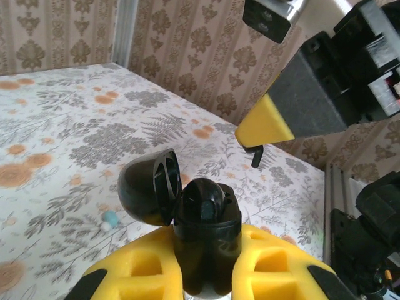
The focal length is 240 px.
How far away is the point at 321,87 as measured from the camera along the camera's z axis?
0.503 feet

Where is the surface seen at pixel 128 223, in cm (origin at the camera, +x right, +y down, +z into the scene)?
(-9.7, 9.6, 32.0)

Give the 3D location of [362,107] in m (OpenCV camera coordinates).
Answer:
(0.103, -0.027, 0.155)

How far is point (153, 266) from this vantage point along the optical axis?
69mm

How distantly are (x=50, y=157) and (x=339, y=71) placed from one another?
38.9 centimetres

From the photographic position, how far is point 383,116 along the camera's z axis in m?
0.143

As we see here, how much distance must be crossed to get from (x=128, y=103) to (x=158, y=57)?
0.271 metres

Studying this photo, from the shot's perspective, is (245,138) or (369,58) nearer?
(369,58)

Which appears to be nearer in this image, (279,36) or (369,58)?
(369,58)

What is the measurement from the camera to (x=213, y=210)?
67mm

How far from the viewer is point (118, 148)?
0.437 meters

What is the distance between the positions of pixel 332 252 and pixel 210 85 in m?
0.531

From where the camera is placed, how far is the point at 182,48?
72.7cm

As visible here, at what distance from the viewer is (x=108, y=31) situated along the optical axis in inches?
29.33

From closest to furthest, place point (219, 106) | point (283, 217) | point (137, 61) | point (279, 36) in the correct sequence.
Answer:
point (279, 36) < point (283, 217) < point (219, 106) < point (137, 61)

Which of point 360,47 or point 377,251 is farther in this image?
point 377,251

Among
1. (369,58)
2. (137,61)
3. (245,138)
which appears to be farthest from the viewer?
(137,61)

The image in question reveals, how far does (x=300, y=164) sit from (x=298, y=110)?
498mm

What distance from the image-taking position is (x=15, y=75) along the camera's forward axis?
0.526 m

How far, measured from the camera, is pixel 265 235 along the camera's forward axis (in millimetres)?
79

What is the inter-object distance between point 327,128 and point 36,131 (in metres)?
0.437

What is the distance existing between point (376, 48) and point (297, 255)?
0.128m

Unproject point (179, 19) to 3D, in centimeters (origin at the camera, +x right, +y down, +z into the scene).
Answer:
(-6.5, -37.7, 69.8)
